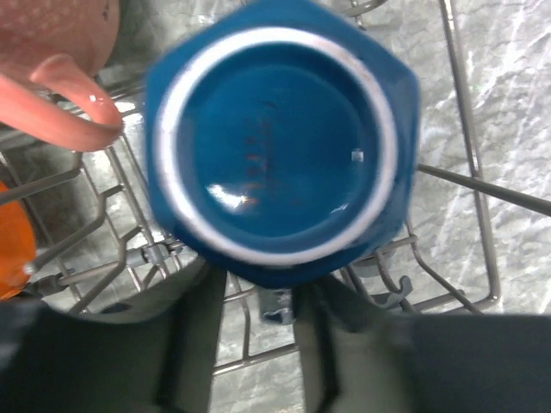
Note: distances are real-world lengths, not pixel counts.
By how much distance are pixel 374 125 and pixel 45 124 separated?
10.6 centimetres

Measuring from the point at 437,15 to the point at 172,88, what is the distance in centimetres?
20.1

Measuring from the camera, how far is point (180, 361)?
7.8cm

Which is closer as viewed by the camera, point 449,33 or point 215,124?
point 215,124

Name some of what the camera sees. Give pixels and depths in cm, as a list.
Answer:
- salmon cup (52, 52): 12.6 cm

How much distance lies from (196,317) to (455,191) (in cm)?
21.8

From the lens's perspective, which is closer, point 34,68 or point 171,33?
point 34,68

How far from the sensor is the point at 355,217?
9.6cm

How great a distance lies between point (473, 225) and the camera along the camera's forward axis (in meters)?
0.250

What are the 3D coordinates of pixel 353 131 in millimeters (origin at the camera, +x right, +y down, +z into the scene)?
(23, -22, 97)

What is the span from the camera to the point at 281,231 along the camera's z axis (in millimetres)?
100

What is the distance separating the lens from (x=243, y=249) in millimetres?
96

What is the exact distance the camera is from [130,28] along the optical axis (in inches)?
8.03

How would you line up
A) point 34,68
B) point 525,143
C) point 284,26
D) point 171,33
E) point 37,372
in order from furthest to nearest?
1. point 525,143
2. point 171,33
3. point 34,68
4. point 284,26
5. point 37,372

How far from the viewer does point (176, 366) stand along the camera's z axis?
0.075 meters

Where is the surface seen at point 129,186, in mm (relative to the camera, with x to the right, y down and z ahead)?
(-99, -15, 229)

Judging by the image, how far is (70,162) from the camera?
22.2 cm

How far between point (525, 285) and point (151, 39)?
32.8cm
